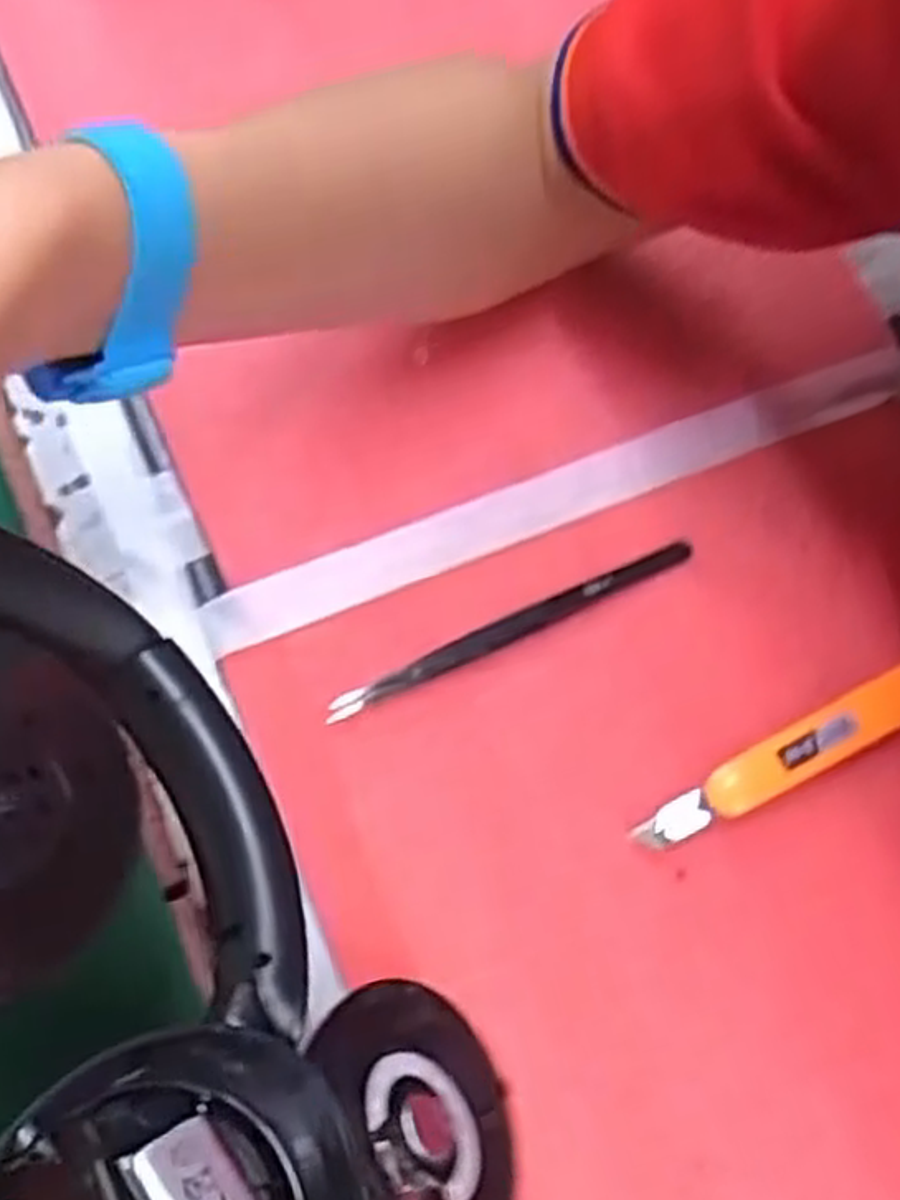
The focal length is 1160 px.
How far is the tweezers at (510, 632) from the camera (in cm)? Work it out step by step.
Edge pixels: (327, 714), (690, 548)
Actual size parallel to the image plane ≈ 13.0 cm
Size in the image = √((690 - 327)² + (714 - 548)²) = 399 px
Distance from the camera = focal length × actual size / size in the image = 1160 × 13.0 / 399 = 37.8 cm
